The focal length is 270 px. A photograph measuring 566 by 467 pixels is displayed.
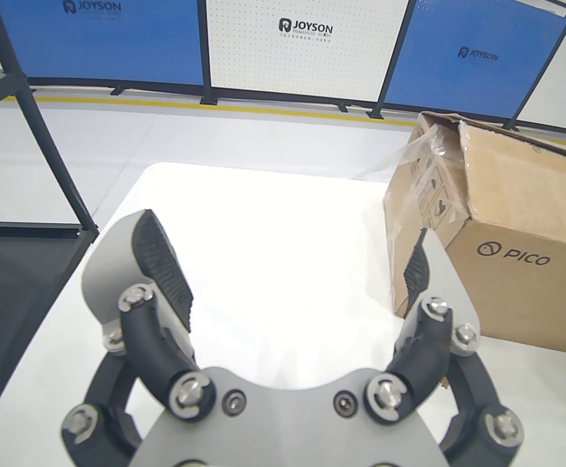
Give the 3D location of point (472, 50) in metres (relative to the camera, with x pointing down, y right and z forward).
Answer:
(-1.503, 1.561, 1.969)

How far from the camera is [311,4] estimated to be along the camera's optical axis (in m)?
1.72

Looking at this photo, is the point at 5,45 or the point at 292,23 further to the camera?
the point at 292,23

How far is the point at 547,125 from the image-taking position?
2460mm

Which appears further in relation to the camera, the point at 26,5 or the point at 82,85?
the point at 82,85

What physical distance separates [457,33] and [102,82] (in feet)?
9.24

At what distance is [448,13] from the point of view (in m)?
1.78

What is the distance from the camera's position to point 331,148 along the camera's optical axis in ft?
6.17

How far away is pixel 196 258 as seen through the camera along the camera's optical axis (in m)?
0.36

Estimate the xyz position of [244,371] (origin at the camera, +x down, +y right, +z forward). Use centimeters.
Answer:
(13.8, -3.8, 27.2)

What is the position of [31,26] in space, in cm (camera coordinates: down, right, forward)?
(-141.1, -173.7, 161.7)

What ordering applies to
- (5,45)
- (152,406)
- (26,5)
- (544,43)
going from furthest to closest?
(544,43), (26,5), (5,45), (152,406)

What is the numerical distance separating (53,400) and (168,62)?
7.562ft

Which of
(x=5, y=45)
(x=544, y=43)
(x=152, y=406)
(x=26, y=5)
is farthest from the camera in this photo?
(x=544, y=43)

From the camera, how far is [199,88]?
6.779ft

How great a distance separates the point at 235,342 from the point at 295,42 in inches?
88.44

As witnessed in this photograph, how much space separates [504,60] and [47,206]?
3.37m

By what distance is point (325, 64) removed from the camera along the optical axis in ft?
6.64

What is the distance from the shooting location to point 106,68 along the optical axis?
1887mm

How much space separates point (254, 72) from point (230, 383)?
237.9 cm

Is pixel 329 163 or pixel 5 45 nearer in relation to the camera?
pixel 5 45

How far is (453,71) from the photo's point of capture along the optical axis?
2086 mm

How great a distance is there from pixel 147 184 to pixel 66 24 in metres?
2.20
